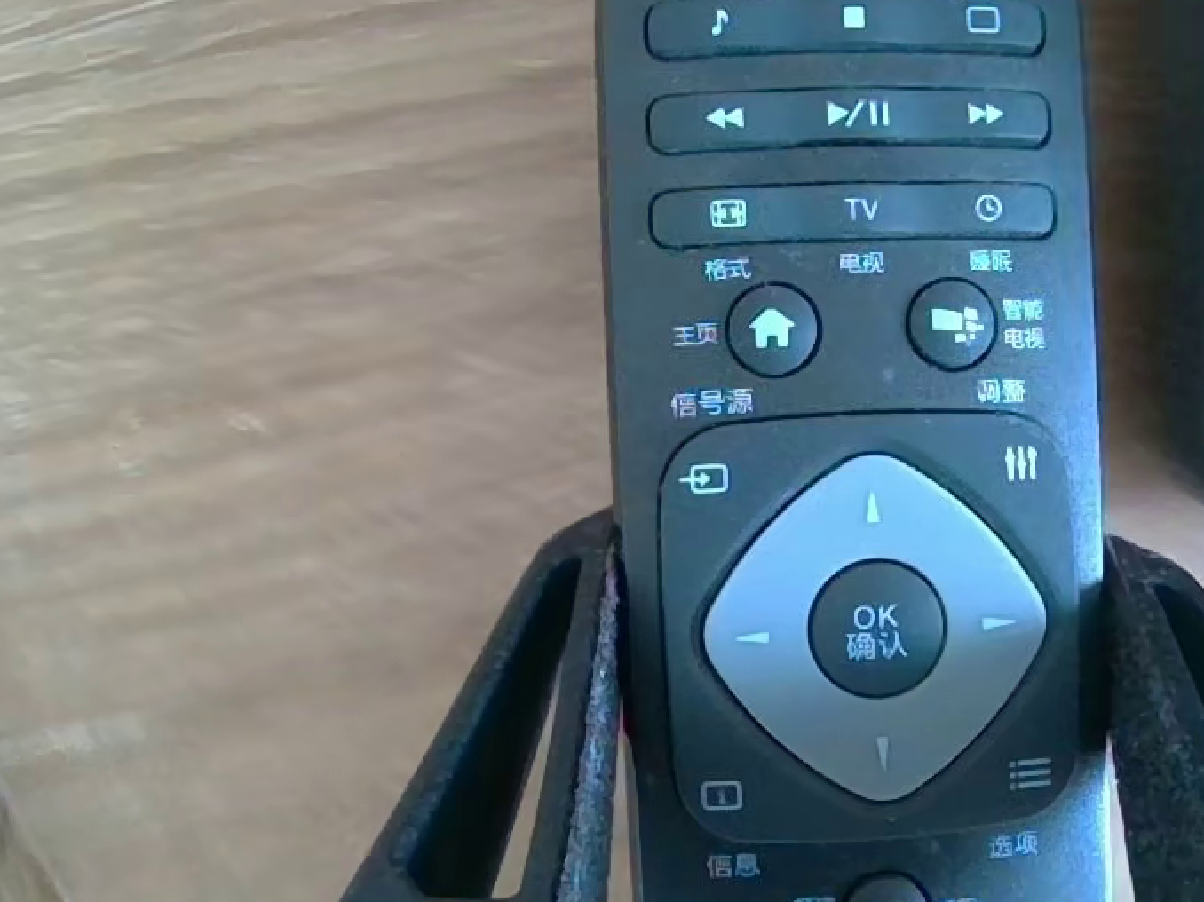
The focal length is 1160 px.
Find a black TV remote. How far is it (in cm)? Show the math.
Pixel: (844, 86)
Edges: (627, 591), (1100, 574)
Span in pixels = √((1100 − 627)² + (591 − 574)²) = 473 px
True span ≈ 4.7 cm
Depth = focal length × true span / span in pixels = 1160 × 4.7 / 473 = 11.5 cm
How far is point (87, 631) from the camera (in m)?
0.163
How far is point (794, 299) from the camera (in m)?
0.114
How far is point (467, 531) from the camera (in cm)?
17.3
